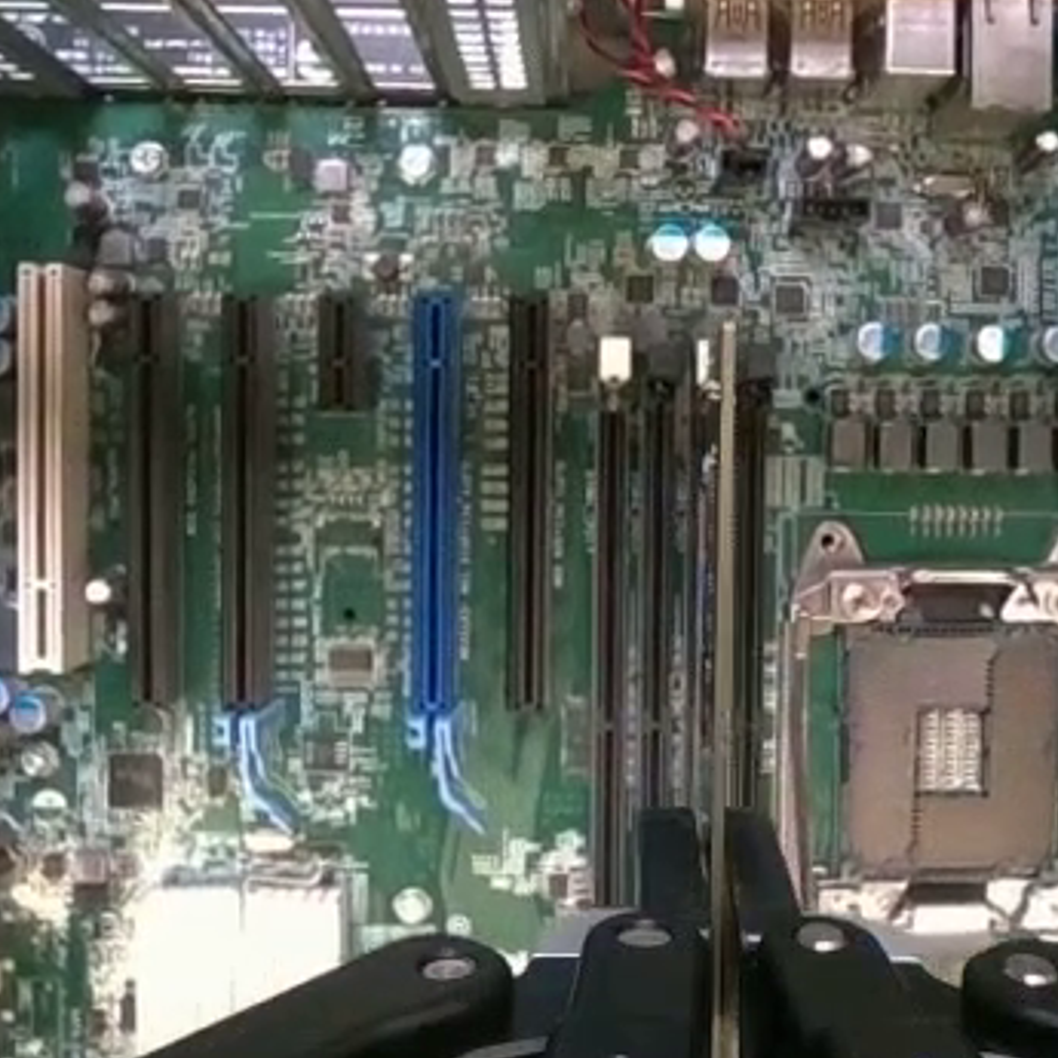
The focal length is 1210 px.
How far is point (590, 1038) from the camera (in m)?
0.089
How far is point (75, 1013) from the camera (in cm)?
26.8
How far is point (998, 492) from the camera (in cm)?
27.2
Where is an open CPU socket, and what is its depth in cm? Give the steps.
Location: (955, 740)
Edges: (945, 961), (951, 565)
Apparent size = √((951 - 945)² + (961 - 565)²) = 396 px
Actual size ≈ 8.9 cm
Distance from the camera = focal length × actual size / apparent size = 1210 × 8.9 / 396 = 27.2 cm
